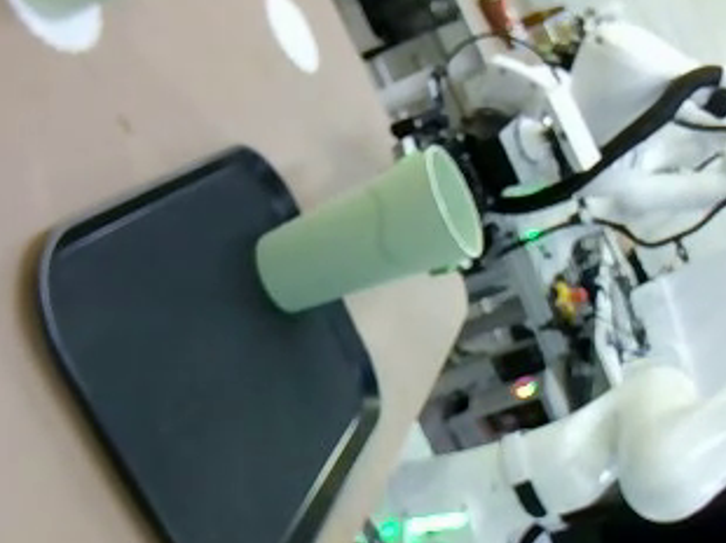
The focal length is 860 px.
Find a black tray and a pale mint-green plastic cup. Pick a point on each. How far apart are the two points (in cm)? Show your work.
Black tray: pixel (230, 408), depth: about 56.3 cm
Pale mint-green plastic cup: pixel (411, 221), depth: about 59.3 cm
Offset in the image plane: about 17.7 cm
Depth offset = 59.3 - 56.3 = 3.0 cm
Straight-line distance = sqrt(offset in the image plane^2 + depth offset^2) = sqrt(17.7^2 + 3.0^2) = 18.0 cm
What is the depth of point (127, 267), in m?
0.508
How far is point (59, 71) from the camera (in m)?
0.501
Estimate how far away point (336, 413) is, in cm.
69.3
